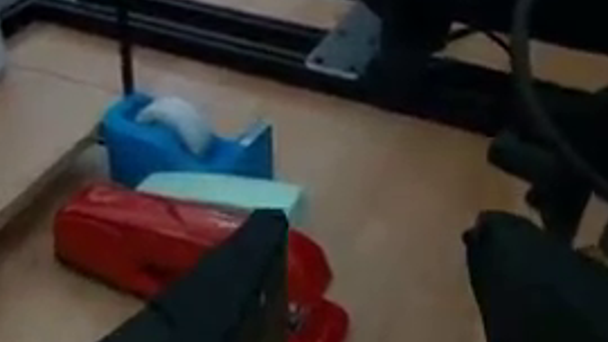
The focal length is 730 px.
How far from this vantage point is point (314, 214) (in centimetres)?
50.4

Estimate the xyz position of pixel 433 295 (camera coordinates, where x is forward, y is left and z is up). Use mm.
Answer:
(453, -79, -76)

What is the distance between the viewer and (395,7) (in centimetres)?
56.9

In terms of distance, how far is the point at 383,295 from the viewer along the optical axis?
1.479 feet

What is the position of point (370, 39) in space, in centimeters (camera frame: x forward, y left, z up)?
(65.2, -6.0, 11.9)

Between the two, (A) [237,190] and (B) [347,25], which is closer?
(A) [237,190]

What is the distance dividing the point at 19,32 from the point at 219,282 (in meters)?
0.68

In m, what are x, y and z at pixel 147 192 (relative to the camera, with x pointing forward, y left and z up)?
(0.452, 0.096, -0.013)

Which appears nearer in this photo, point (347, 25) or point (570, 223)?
point (570, 223)

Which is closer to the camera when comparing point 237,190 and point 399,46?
point 237,190

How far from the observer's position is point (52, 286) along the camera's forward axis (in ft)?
1.45

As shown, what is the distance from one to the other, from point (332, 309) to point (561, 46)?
0.42 meters

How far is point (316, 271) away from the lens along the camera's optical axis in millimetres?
390

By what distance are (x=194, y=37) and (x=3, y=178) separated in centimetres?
26.8

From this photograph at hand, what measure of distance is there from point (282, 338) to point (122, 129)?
1.349 ft

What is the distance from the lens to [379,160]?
0.56 m

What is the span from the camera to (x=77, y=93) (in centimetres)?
52.8

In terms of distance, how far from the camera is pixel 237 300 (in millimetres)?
75

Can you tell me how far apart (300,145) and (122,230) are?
18.9cm

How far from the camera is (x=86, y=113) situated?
51.1 cm

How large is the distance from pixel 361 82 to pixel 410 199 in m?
0.13
